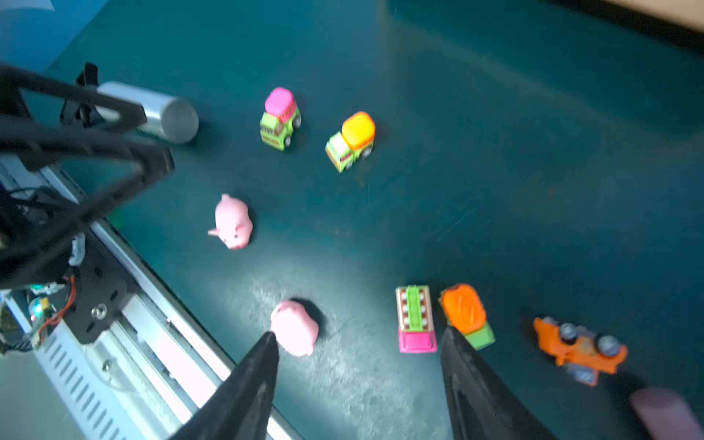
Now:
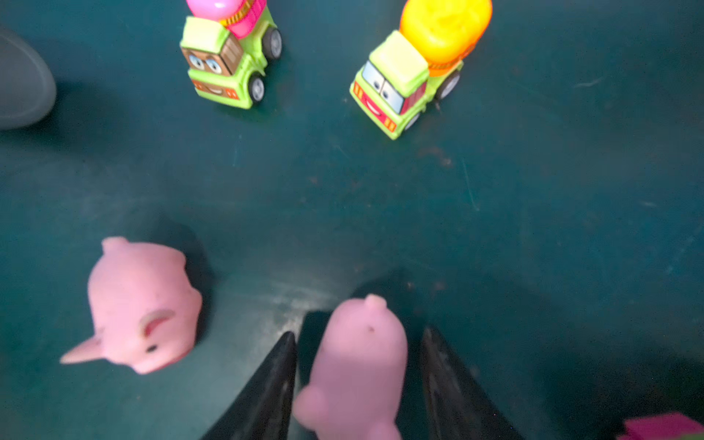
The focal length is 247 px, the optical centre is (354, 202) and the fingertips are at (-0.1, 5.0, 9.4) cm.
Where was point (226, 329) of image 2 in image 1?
[261, 240]
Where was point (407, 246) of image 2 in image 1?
[339, 216]
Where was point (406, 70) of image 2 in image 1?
[340, 147]
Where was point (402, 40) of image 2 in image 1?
[340, 136]
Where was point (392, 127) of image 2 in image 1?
[339, 167]
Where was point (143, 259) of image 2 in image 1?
[235, 204]
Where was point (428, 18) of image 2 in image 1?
[350, 130]
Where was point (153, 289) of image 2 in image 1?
[239, 215]
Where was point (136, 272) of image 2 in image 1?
[233, 208]
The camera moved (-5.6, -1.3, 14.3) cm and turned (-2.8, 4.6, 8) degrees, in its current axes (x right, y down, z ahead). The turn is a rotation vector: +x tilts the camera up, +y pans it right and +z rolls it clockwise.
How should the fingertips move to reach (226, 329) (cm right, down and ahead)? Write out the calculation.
In image 1: (261, 240)
Lens distortion: small
With the camera's turn undone = (261, 240) rotated by (2.8, -4.6, -8) degrees = (244, 243)
Disparity in y = 243 − 329 = -86 px
Pixels from centre = 243 − 202 = 41 px
Depth = (focal length × move down − pixels from centre × move ahead) ÷ disparity = (247 × (-1.3) − 41 × 14.3) ÷ (-86) = (-321.1 − 586.3) ÷ (-86) = -907.4 ÷ (-86) = 10.6 cm
Right of the camera ≈ -5.6 cm
Down from the camera ≈ 5.1 cm
Offset = (right, down, depth) − fingertips = (-5.6, 5.1, 10.6) − (-0.1, 5.0, 9.4) = (-5.5, 0.1, 1.2) cm
Would the fingertips close on that exact spot? no
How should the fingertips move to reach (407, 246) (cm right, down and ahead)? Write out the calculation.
In image 1: (339, 216)
Lens distortion: small
With the camera's turn undone = (339, 216) rotated by (2.8, -4.6, -8) degrees = (320, 207)
Disparity in x = 320 − 407 = -87 px
Pixels from centre = 320 − 354 = -34 px
Depth = (focal length × move right − pixels from centre × move ahead) ÷ disparity = (247 × (-5.6) − (-34) × 14.3) ÷ (-87) = (-1383.2 − (-486.2)) ÷ (-87) = -897 ÷ (-87) = 10.3 cm
Right of the camera = (x − centre x) × depth ÷ focal length = (407 − 354) × 10.3 ÷ 247 = 2.2 cm
Down from the camera = (y − centre y) × depth ÷ focal length = (246 − 202) × 10.3 ÷ 247 = 1.8 cm
Offset = (right, down, depth) − fingertips = (2.2, 1.8, 10.3) − (-0.1, 5.0, 9.4) = (2.3, -3.2, 0.9) cm
Would the fingertips close on that exact spot? no
